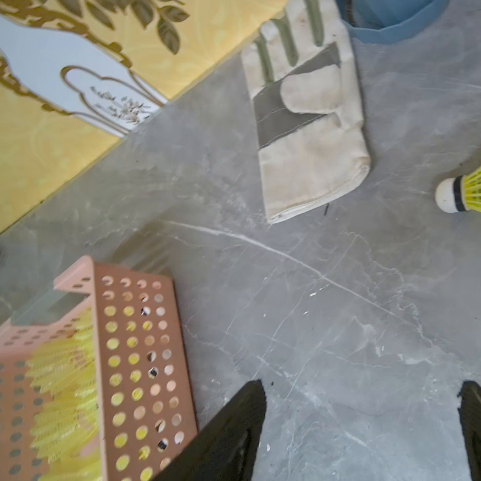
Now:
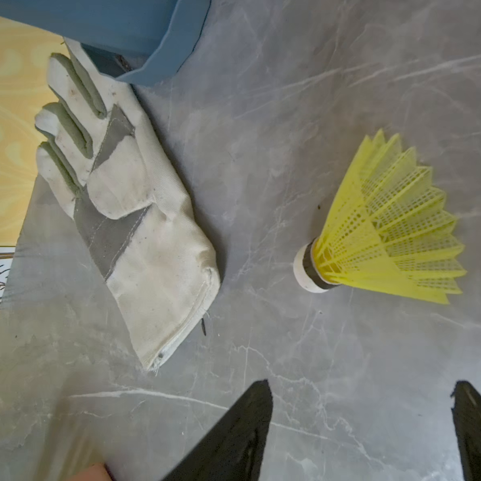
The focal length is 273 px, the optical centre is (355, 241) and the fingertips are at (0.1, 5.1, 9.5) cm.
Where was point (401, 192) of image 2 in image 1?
out of view
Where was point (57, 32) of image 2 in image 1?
out of view
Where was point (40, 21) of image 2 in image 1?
out of view
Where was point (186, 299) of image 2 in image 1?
[327, 184]
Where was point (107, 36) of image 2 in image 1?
[376, 3]
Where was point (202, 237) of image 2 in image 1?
[365, 148]
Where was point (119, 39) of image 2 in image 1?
[380, 7]
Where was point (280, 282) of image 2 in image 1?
[407, 200]
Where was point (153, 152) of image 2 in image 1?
[352, 82]
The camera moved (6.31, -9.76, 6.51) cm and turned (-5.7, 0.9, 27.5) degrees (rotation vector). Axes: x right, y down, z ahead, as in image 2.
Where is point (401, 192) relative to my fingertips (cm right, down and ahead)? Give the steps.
Match in image 1: out of view, so can't triangulate
Depth by eye ≈ 13.0 cm
Right of the camera = (x - centre x) × depth / focal length = (401 - 355) × 13.0 / 273 = 2.2 cm
Down from the camera = (y - centre y) × depth / focal length = (192 - 241) × 13.0 / 273 = -2.3 cm
From the fingertips = (right, down, depth) - fingertips = (2.2, -2.3, 13.0) - (0.1, 5.1, 9.5) = (2.1, -7.4, 3.5) cm
Between the fingers? no
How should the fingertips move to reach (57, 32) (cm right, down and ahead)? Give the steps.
Match in image 1: out of view, so can't triangulate
Depth by eye ≈ 15.8 cm
Right of the camera ≈ -17.3 cm
Down from the camera ≈ -11.3 cm
From the fingertips = (right, down, depth) - fingertips = (-17.3, -11.3, 15.8) - (0.1, 5.1, 9.5) = (-17.4, -16.4, 6.3) cm
Between the fingers? no
